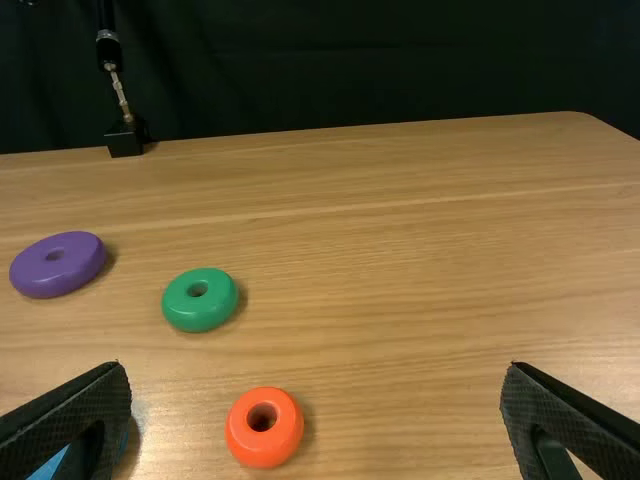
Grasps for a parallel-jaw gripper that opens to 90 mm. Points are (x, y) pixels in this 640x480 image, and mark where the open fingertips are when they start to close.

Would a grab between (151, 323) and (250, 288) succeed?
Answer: Yes

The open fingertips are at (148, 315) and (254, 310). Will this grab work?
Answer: Yes

